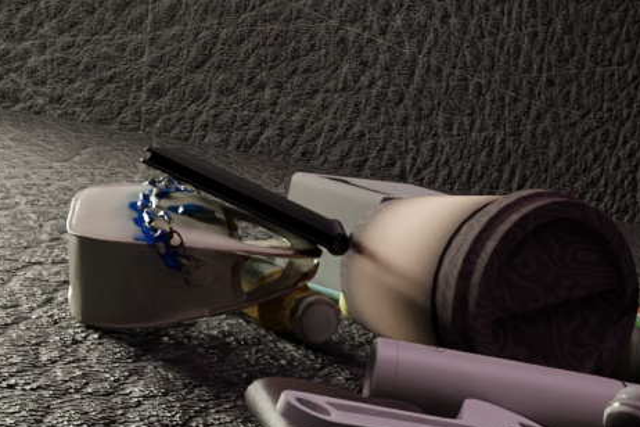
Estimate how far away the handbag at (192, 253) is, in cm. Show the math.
Edges: (67, 280), (317, 249)
Real span ≈ 20.2 cm
Span in the image = √((317 − 67)² + (280 − 249)²) = 252 px
Focal length ≈ 1270 px
Distance = focal length × real span ÷ span in the image = 1270 × 20.2 ÷ 252 = 101.8 cm
